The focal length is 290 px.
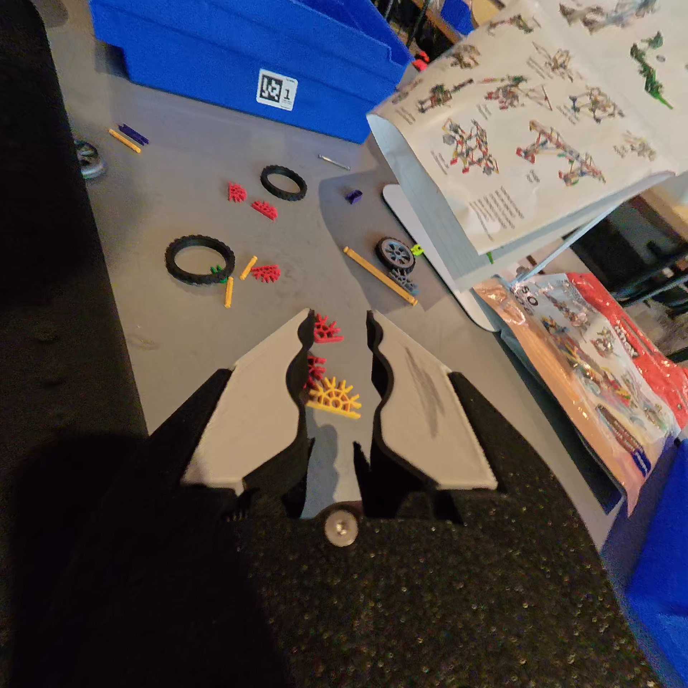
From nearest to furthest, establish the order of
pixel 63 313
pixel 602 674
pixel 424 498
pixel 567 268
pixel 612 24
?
pixel 602 674 < pixel 424 498 < pixel 63 313 < pixel 612 24 < pixel 567 268

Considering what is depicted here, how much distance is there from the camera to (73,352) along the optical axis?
0.136 m

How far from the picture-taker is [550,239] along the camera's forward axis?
21.3 centimetres

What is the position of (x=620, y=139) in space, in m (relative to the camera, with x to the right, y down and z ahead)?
(0.167, -0.123, 0.174)

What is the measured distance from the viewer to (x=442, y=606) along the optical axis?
1.68 inches

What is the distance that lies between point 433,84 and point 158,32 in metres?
0.234

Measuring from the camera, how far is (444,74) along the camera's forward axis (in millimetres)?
214

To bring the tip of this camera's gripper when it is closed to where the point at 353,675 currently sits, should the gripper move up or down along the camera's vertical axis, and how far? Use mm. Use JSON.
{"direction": "down", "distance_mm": 57}

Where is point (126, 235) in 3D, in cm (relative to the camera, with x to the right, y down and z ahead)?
(-15.0, -7.5, 19.9)

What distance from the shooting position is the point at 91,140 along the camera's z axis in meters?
0.224

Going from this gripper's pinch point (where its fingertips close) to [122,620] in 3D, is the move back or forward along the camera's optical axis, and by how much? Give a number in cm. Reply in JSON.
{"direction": "back", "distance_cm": 11.2}

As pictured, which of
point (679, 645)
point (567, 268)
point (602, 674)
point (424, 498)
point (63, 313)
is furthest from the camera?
point (567, 268)

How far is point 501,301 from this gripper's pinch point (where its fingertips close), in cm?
24.6

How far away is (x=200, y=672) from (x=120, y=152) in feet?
1.045

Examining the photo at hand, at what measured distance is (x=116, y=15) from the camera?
8.93 inches

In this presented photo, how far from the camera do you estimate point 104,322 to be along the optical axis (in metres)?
0.152

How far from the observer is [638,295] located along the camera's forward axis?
1.137 m

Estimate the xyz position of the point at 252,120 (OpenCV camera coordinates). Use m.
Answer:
(-0.103, -0.250, 0.324)

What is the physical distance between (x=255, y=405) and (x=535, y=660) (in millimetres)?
71

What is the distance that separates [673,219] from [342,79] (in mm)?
329

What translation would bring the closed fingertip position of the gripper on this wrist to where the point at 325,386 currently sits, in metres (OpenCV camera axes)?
(-0.013, 0.044, 0.050)

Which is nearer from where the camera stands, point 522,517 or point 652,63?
point 522,517

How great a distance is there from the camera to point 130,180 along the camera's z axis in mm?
222

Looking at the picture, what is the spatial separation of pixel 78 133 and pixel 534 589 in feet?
1.169

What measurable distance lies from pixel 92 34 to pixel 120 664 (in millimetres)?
477

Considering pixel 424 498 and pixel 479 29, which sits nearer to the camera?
pixel 424 498
